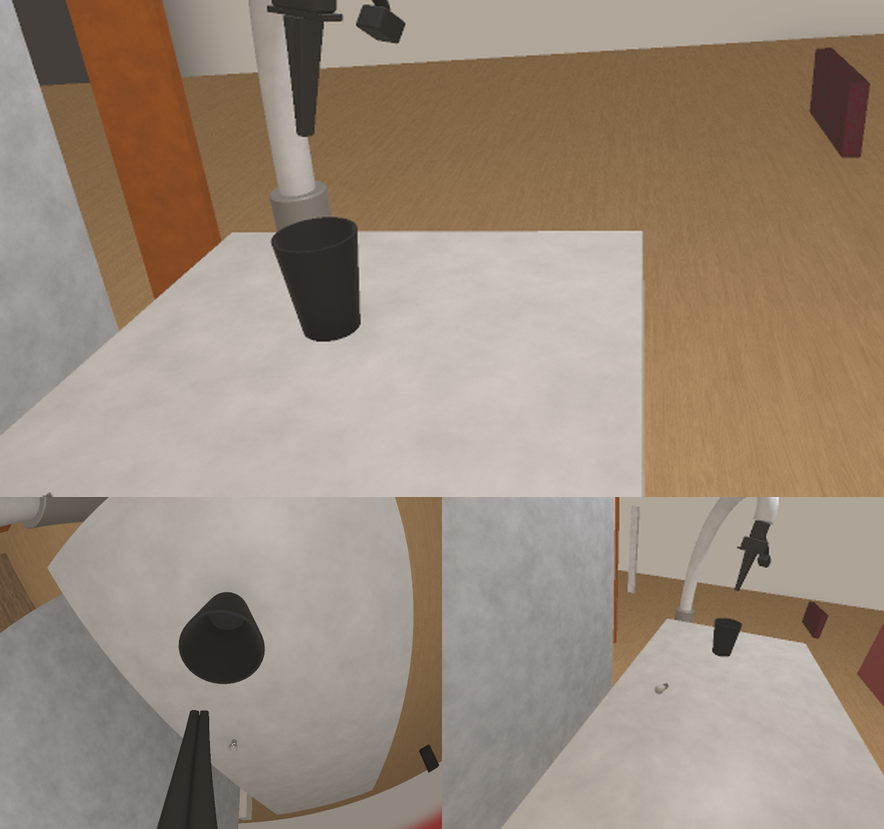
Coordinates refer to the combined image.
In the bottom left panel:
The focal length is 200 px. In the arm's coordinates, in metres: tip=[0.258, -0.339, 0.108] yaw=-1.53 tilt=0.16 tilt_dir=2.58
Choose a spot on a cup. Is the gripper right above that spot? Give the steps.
Cup: at (222, 641)
Spot straight below the gripper: (224, 603)
Offset right in the picture: about 0.001 m
Offset up in the picture: about -0.046 m
Picture right, in the arm's axes = (cos(yaw), sin(yaw)) = (cos(-1.53), sin(-1.53)) = (0.041, -0.999)
Picture up, in the arm's axes = (-sin(yaw), cos(yaw)) = (0.999, 0.041)
Move = offset right * picture right + offset up * picture up = 0.001 * (0.041, -0.999) + (-0.046) * (0.999, 0.041) = (-0.046, -0.003) m
Goal = tip + move = (0.258, -0.339) + (-0.046, -0.003) = (0.212, -0.342) m
Distance to move = sqrt((-0.046)^2 + (-0.003)^2) = 0.046 m
Lined up (within 0.02 m)? 0.046 >= 0.02, so no
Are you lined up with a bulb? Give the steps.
Bulb: at (233, 745)
Spot straight below the gripper: (224, 603)
Offset right in the picture: about 0.034 m
Offset up in the picture: about -0.339 m
Picture right, in the arm's axes = (cos(yaw), sin(yaw)) = (cos(-1.53), sin(-1.53)) = (0.041, -0.999)
Picture up, in the arm's axes = (-sin(yaw), cos(yaw)) = (0.999, 0.041)
Move = offset right * picture right + offset up * picture up = 0.034 * (0.041, -0.999) + (-0.339) * (0.999, 0.041) = (-0.337, -0.048) m
Goal = tip + move = (0.258, -0.339) + (-0.337, -0.048) = (-0.079, -0.387) m
Distance to move = sqrt((-0.337)^2 + (-0.048)^2) = 0.340 m
Lined up (within 0.02 m)? 0.340 >= 0.02, so no
